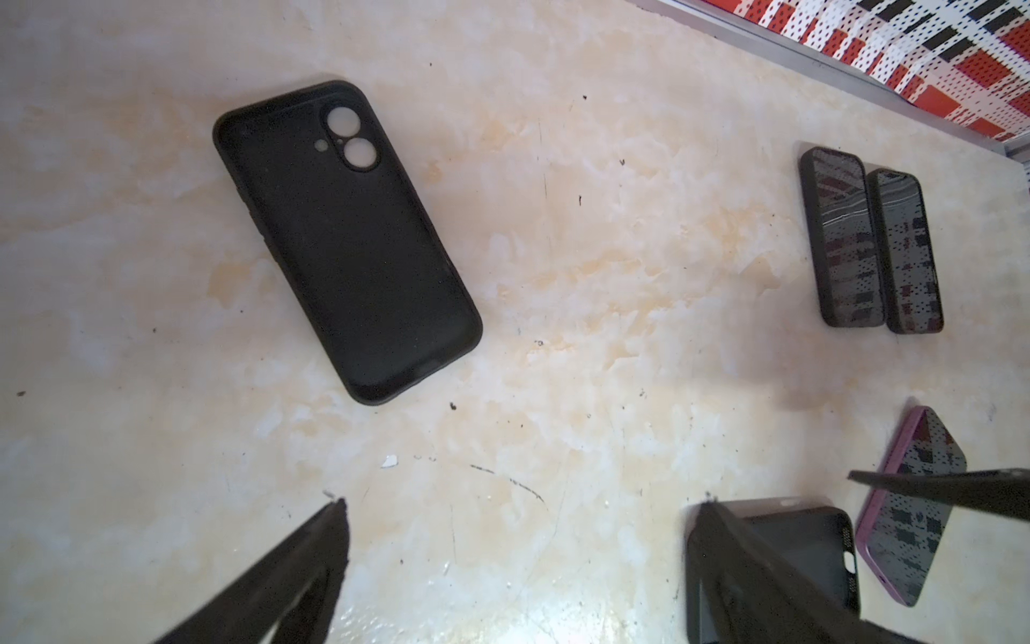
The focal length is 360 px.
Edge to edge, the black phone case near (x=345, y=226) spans 8 centimeters.
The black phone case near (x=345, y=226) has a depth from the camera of 19 centimeters.
